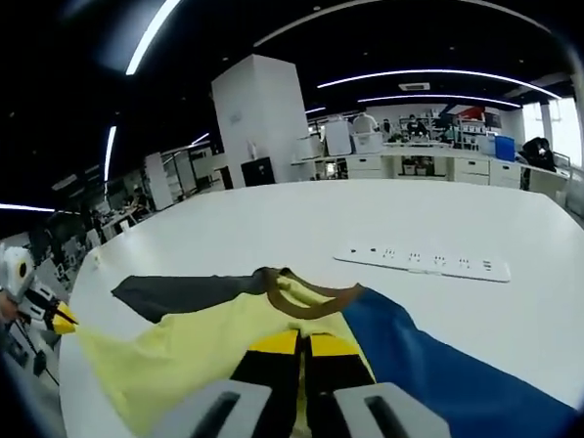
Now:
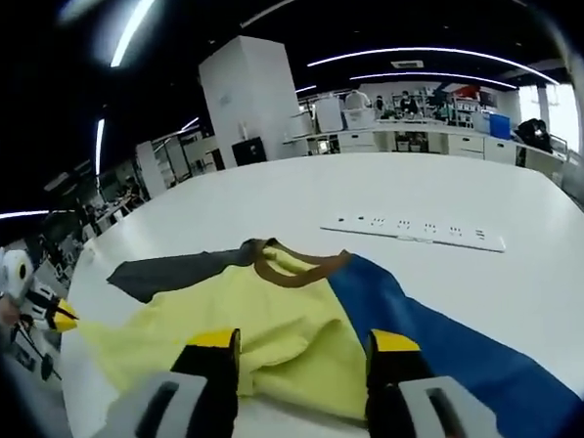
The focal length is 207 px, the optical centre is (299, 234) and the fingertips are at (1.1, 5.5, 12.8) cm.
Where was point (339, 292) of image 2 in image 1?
[354, 327]
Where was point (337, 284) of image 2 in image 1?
[352, 318]
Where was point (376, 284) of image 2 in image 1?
[389, 318]
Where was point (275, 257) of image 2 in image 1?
[289, 287]
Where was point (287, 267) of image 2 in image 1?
[301, 298]
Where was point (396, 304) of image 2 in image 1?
[409, 339]
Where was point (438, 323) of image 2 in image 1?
[448, 356]
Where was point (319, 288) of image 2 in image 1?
[333, 322]
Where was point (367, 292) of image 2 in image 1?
[381, 327]
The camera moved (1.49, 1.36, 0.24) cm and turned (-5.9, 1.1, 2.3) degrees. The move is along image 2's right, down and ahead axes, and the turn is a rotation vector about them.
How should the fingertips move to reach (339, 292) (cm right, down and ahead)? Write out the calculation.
Match in image 1: (354, 327)
Lens distortion: too large to triangulate
Depth by eye ≈ 20.1 cm
Right of the camera ≈ 4.1 cm
Down from the camera ≈ 5.9 cm
From the fingertips = (right, down, depth) - fingertips = (4.1, 5.9, 20.1) - (1.1, 5.5, 12.8) = (3.0, 0.4, 7.3) cm
Between the fingers? no
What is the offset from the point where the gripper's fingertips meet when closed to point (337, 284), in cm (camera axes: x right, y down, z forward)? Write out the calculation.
Match in image 1: (352, 318)
Lens distortion: too large to triangulate
Depth by eye ≈ 21.0 cm
Right of the camera ≈ 4.0 cm
Down from the camera ≈ 5.2 cm
From the fingertips = (right, down, depth) - fingertips = (4.0, 5.2, 21.0) - (1.1, 5.5, 12.8) = (2.9, -0.3, 8.2) cm
Between the fingers? no
